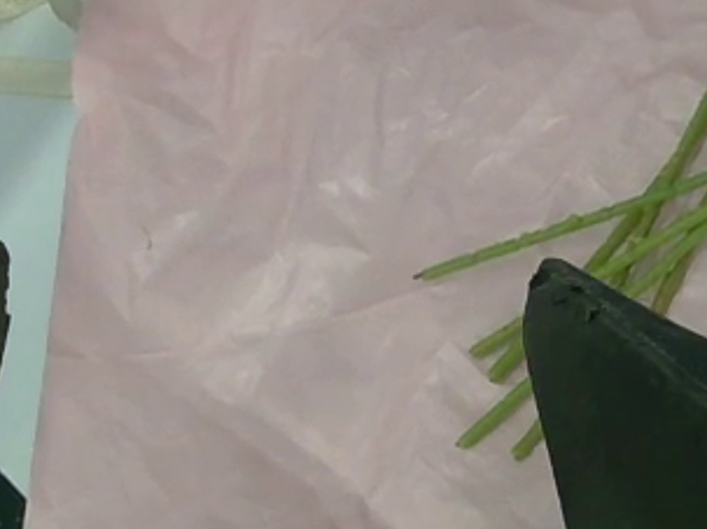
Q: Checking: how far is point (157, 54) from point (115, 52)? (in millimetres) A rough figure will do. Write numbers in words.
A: Twenty-four millimetres
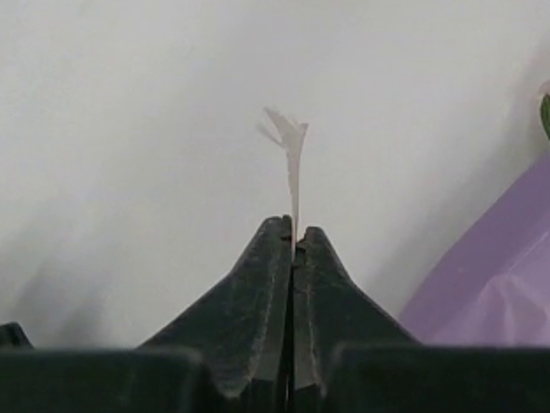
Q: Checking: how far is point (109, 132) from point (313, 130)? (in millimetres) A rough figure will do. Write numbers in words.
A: One hundred thirty-three millimetres
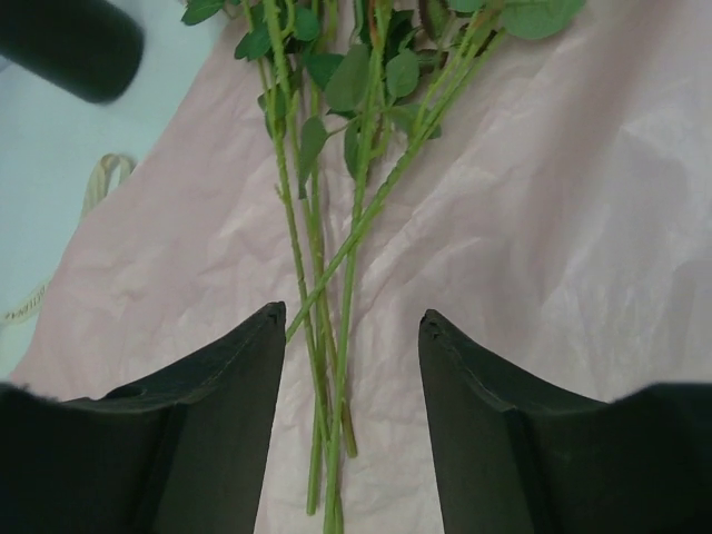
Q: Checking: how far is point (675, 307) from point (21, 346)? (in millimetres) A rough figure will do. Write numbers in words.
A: Five hundred sixty-three millimetres
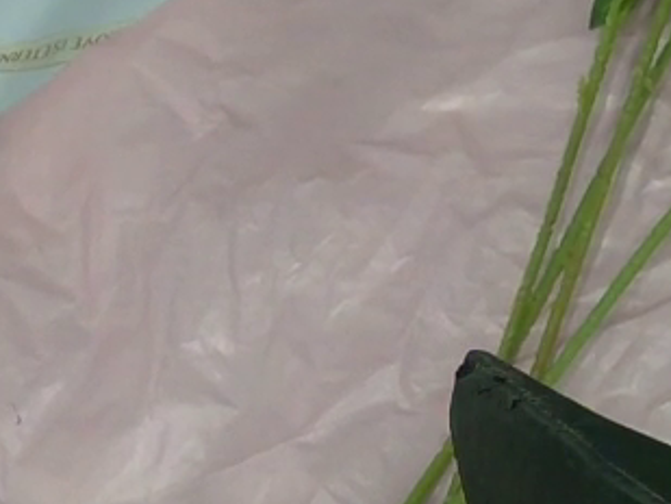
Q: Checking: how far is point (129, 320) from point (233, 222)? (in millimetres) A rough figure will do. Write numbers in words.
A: Sixty-eight millimetres
